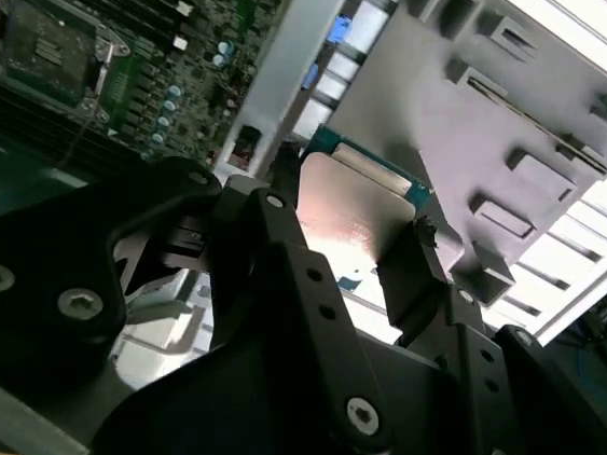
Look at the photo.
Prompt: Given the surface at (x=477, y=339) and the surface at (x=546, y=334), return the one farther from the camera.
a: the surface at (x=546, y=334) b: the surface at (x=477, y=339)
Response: a

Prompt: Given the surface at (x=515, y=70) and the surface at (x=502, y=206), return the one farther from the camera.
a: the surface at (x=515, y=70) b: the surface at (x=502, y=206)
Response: b

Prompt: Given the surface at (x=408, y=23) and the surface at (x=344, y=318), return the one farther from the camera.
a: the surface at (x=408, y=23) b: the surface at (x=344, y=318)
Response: a

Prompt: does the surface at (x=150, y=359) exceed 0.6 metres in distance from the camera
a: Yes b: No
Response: b

